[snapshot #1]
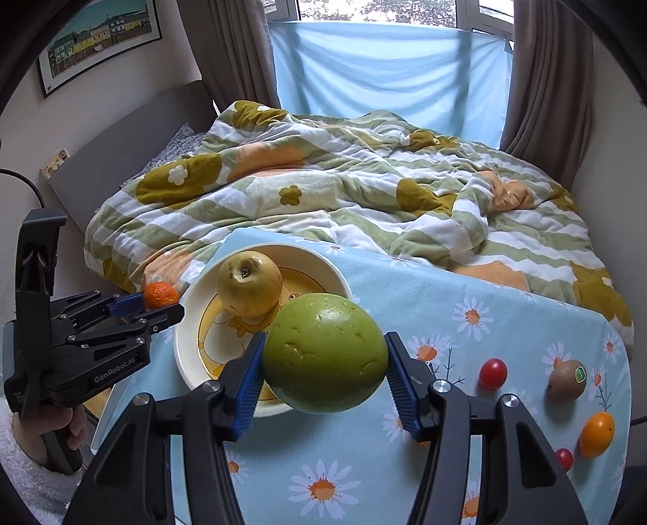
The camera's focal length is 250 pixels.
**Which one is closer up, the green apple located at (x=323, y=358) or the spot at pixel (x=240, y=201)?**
green apple located at (x=323, y=358)

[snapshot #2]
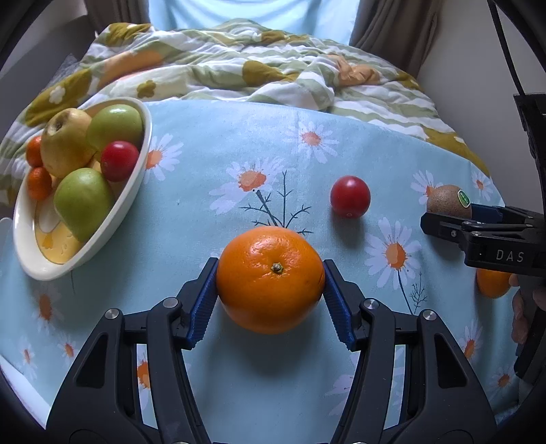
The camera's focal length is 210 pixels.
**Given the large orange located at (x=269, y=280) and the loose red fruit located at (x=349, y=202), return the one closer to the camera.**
large orange

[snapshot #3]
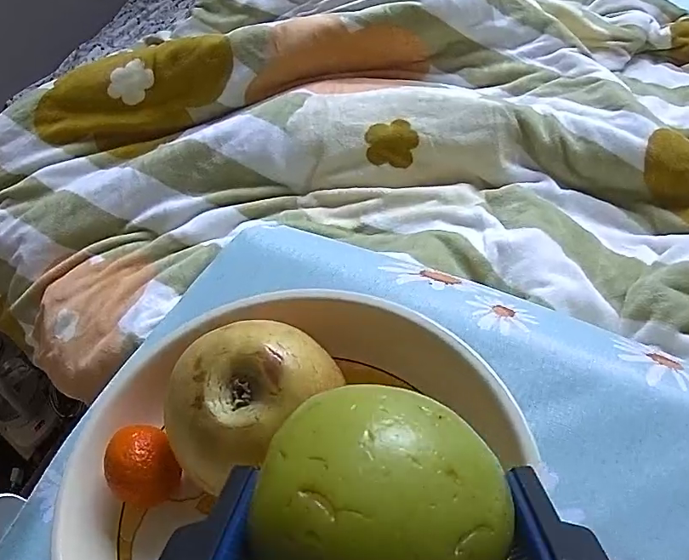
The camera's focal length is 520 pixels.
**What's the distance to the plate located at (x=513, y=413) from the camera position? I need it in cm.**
17.4

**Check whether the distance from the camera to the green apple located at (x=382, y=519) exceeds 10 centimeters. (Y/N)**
N

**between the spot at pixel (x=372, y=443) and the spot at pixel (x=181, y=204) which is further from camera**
spot at pixel (x=181, y=204)

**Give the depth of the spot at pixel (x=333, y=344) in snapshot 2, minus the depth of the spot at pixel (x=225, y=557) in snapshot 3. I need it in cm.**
3.3

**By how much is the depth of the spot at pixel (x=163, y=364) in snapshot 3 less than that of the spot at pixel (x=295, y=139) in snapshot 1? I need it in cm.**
50.3

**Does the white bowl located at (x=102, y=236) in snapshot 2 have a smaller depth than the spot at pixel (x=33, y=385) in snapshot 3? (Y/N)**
Y

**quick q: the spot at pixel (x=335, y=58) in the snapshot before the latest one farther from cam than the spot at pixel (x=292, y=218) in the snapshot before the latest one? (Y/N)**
Y

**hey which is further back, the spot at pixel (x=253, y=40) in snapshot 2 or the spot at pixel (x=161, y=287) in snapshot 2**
spot at pixel (x=253, y=40) in snapshot 2

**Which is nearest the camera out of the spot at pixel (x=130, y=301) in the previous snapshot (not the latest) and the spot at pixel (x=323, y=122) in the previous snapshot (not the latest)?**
spot at pixel (x=130, y=301) in the previous snapshot (not the latest)

